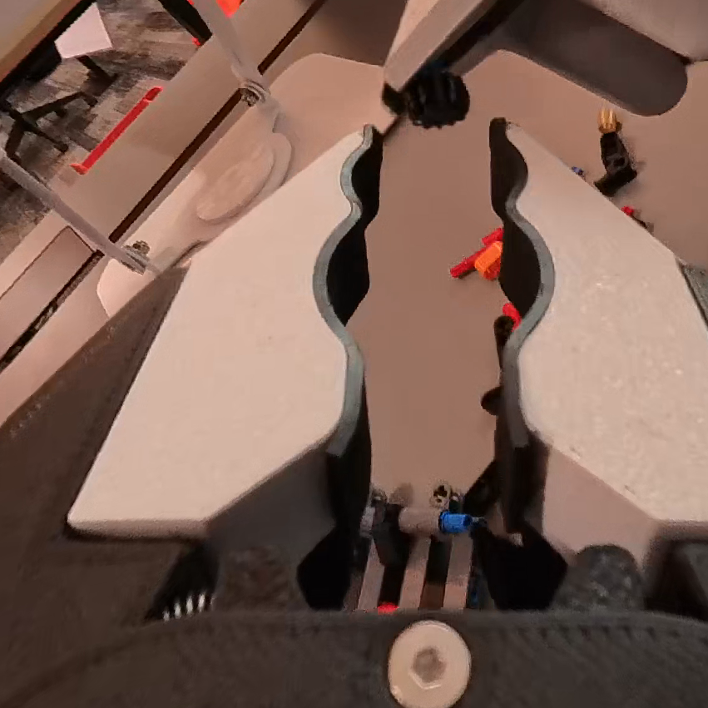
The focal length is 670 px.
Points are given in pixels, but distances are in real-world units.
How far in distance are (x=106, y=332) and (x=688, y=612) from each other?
0.232 ft

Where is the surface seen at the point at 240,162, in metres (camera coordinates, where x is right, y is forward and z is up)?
(-0.072, 0.432, 0.128)

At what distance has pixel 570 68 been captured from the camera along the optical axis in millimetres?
147

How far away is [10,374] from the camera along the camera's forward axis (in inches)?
19.86

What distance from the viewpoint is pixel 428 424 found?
25.3cm

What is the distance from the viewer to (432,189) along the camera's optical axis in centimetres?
31.4

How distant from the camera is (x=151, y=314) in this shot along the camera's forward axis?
90 millimetres

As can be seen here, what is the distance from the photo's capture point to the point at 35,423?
8.0cm

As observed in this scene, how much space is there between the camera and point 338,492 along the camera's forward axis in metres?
0.079

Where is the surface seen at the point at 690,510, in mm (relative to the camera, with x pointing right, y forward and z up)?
(32, 65, -14)

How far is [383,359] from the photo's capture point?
28.3 centimetres

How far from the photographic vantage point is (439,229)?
29.8cm

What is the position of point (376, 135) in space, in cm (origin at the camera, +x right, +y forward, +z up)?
(0.5, 12.6, 4.4)
